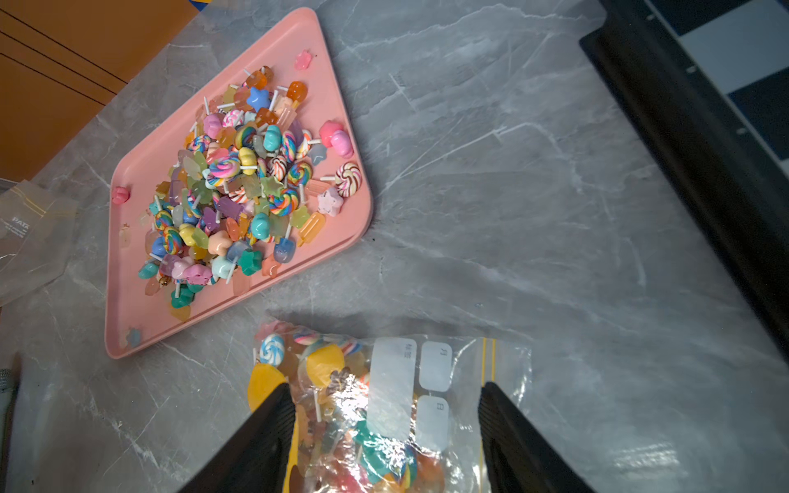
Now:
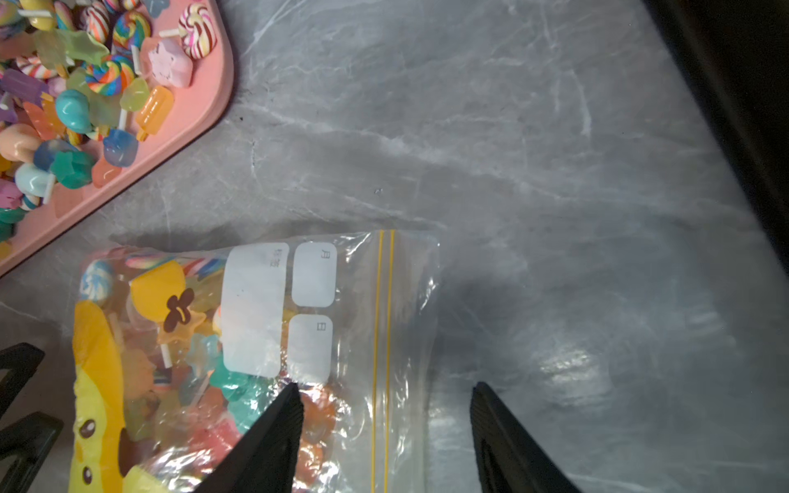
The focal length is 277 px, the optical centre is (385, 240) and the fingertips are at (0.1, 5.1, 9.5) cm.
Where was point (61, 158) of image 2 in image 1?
[246, 256]
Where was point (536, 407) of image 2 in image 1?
out of view
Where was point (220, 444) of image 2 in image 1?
[359, 488]
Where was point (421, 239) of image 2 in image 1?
[515, 348]
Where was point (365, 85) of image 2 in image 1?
[469, 228]
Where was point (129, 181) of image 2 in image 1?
[289, 275]
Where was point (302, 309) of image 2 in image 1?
[426, 391]
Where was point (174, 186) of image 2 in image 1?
[318, 280]
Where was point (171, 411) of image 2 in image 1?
[326, 457]
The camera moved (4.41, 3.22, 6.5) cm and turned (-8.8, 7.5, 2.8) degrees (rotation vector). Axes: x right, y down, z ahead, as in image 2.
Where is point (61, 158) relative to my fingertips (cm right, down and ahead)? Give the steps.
Same point in image 1: (246, 256)
Lens distortion: small
Without the rotation = (246, 256) rotated by (8.8, -7.5, -2.8) degrees = (197, 221)
Parallax in x = 197 - 61 = 136 px
Pixels from centre = 197 - 385 = -188 px
Depth = (focal length * move right - pixels from centre * move ahead) / parallax = (277 * 4.41 - (-188) * 6.5) / 136 = (1221.57 - (-1222)) / 136 = 2443.57 / 136 = 18.0 cm
Right of the camera ~ -21.1 cm
Down from the camera ~ -4.9 cm
From the fingertips = (right, down, depth) - fingertips = (-21.1, -4.9, 18.0) - (0.1, 5.1, 9.5) = (-21.2, -10.0, 8.5) cm
Between the fingers? no
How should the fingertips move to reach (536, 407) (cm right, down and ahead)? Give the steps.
Same point in image 1: out of view, so can't triangulate
Depth by eye ~ 11.8 cm
Right of the camera ~ 6.4 cm
Down from the camera ~ 6.7 cm
From the fingertips = (right, down, depth) - fingertips = (6.4, 6.7, 11.8) - (0.1, 5.1, 9.5) = (6.3, 1.6, 2.3) cm
Between the fingers? no
